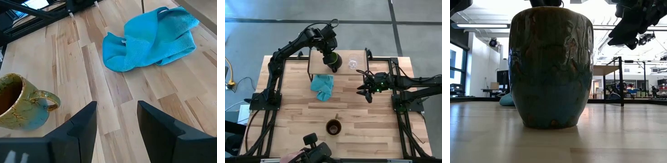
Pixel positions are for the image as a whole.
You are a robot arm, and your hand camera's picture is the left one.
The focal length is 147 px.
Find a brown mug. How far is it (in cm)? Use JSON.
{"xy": [7, 102], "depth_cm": 32.5}
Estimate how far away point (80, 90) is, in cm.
36.9
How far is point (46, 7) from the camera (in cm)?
70.3
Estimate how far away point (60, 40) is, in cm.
51.9
